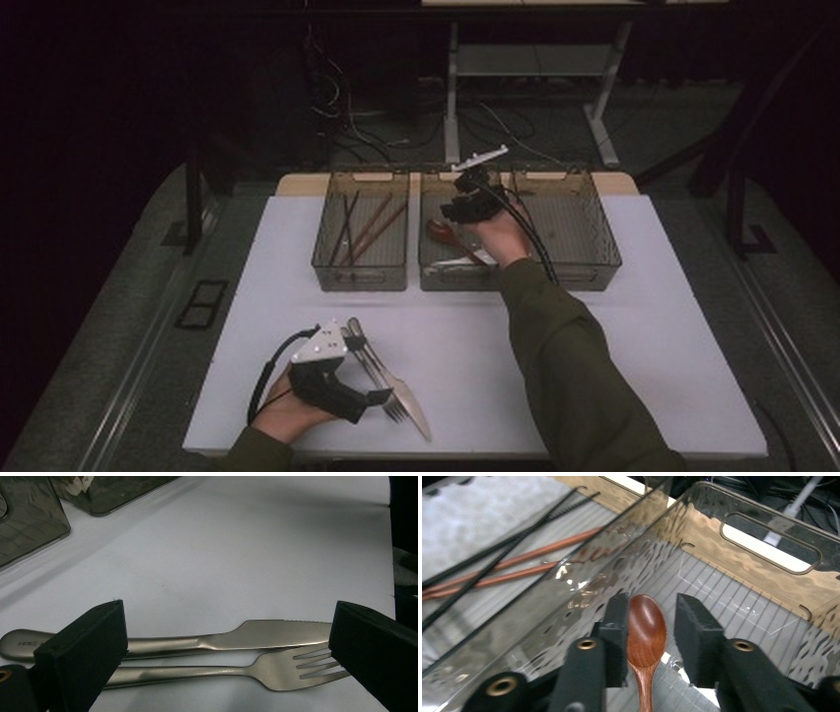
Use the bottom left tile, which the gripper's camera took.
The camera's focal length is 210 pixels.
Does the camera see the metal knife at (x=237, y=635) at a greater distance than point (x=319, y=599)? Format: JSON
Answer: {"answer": false}
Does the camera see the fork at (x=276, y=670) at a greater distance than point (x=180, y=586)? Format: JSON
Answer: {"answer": false}
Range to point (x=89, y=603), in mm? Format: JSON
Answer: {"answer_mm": 140}
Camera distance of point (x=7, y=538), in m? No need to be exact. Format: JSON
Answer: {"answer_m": 0.14}
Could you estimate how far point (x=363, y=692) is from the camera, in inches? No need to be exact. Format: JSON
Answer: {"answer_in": 5}
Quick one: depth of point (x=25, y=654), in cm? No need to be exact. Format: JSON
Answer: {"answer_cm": 11}
